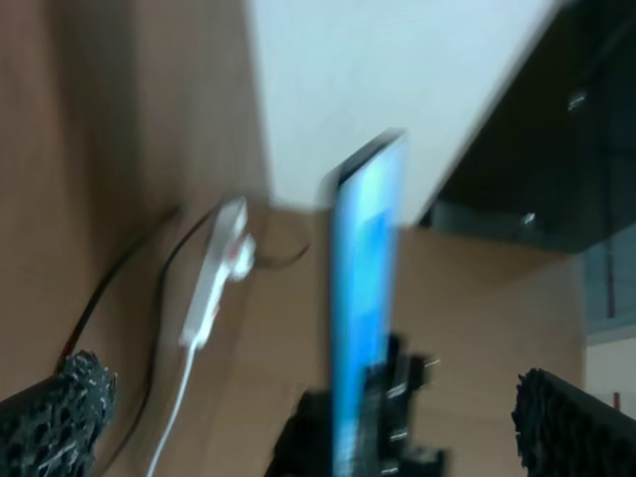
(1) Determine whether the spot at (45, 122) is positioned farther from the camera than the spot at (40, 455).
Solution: Yes.
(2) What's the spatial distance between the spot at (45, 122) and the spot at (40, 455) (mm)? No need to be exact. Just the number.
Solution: 211
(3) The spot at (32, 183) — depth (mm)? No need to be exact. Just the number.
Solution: 235
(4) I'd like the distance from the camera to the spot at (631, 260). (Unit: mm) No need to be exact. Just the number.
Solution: 2519
